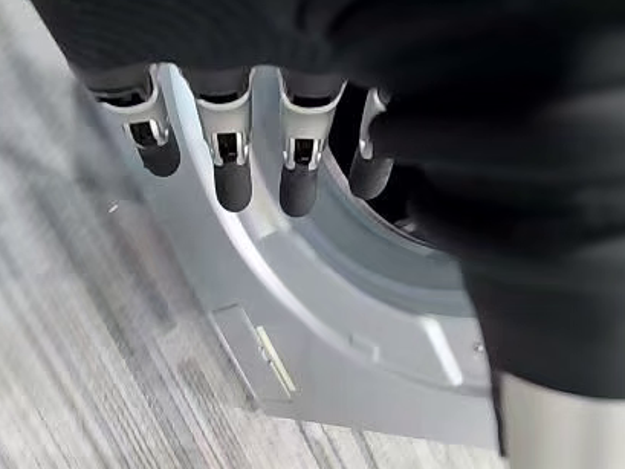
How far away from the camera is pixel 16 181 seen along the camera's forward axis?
0.532 meters

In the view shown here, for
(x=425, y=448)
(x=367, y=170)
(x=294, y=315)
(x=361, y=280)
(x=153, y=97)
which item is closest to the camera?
(x=153, y=97)

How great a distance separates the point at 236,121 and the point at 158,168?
38 mm

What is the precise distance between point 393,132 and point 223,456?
64.7 centimetres

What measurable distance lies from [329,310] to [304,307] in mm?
32

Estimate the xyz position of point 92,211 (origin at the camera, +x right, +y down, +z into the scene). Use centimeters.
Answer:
(-27.2, -2.8, 57.5)

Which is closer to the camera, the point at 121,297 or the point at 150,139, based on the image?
the point at 150,139

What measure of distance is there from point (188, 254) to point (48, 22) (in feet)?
1.733

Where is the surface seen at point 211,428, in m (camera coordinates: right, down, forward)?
(-0.136, 0.262, 0.615)

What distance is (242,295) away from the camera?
1.776 ft

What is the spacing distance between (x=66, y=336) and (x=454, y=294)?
0.435 metres

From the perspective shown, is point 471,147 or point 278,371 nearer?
point 471,147

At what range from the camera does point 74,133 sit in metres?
0.580

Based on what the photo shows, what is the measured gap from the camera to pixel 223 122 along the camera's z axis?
147mm

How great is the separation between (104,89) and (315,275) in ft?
1.096

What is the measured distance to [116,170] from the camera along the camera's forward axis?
0.602 meters

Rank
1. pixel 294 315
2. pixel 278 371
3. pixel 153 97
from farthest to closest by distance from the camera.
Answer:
1. pixel 278 371
2. pixel 294 315
3. pixel 153 97

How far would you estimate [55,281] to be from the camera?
0.536 meters

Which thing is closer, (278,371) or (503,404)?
(503,404)

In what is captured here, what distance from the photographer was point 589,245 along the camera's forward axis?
0.058 m

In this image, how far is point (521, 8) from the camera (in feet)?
0.167

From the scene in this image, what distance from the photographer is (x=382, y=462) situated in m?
0.789

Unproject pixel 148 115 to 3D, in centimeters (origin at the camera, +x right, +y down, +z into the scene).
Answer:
(-4.6, -3.3, 13.4)
